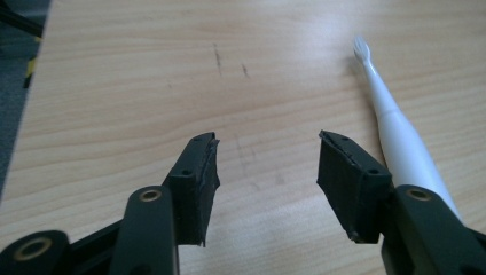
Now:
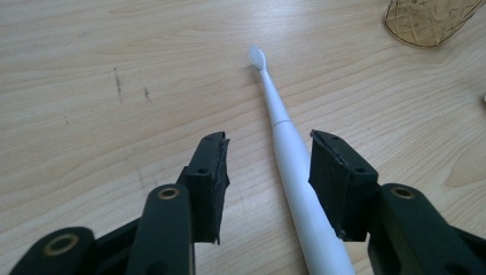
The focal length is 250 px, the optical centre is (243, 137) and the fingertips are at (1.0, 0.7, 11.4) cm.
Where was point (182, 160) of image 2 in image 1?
[280, 137]
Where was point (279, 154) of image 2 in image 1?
[387, 144]
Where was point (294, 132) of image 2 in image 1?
[407, 123]
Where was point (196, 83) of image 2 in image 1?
[294, 66]
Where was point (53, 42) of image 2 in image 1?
[160, 16]
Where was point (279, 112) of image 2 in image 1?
[388, 103]
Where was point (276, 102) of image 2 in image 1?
[384, 93]
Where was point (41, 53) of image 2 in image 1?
[150, 24]
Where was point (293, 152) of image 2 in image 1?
[407, 144]
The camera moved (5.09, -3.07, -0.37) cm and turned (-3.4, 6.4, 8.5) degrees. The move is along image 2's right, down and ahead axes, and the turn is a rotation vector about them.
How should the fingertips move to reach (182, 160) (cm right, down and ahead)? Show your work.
Same point in image 1: (280, 137)
Lens distortion: small
With the camera's turn undone = (280, 137) rotated by (3.4, -6.4, -8.5) degrees = (250, 119)
Parallax in x = 250 - 182 = 68 px
Pixels from centre = 250 - 243 = 7 px
Depth = (focal length × move right - pixels from centre × move ahead) / parallax = (250 × 5.09 - 7 × (-0.37)) / 68 = (1272.5 - (-2.59)) / 68 = 1275.09 / 68 = 18.8 cm
Right of the camera = (x - centre x) × depth / focal length = (182 - 243) × 18.8 / 250 = -4.6 cm
Down from the camera = (y - centre y) × depth / focal length = (160 - 137) × 18.8 / 250 = 1.7 cm
From the fingertips = (right, down, depth) - fingertips = (-4.6, 1.7, 18.8) - (1.0, 0.7, 11.4) = (-5.6, 1.0, 7.4) cm
Would closing now pinch that exact spot? no
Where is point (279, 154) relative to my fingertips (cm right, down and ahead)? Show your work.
Same point in image 1: (387, 144)
Lens distortion: small
With the camera's turn undone = (387, 144) rotated by (3.4, -6.4, -8.5) degrees = (351, 111)
Parallax in x = 351 - 279 = 72 px
Pixels from centre = 351 - 243 = 108 px
Depth = (focal length × move right - pixels from centre × move ahead) / parallax = (250 × 5.09 - 108 × (-0.37)) / 72 = (1272.5 - (-39.96)) / 72 = 1312.46 / 72 = 18.2 cm
Right of the camera = (x - centre x) × depth / focal length = (279 - 243) × 18.2 / 250 = 2.6 cm
Down from the camera = (y - centre y) × depth / focal length = (154 - 137) × 18.2 / 250 = 1.2 cm
From the fingertips = (right, down, depth) - fingertips = (2.6, 1.2, 18.2) - (1.0, 0.7, 11.4) = (1.6, 0.5, 6.8) cm
Would closing now pinch that exact spot? no
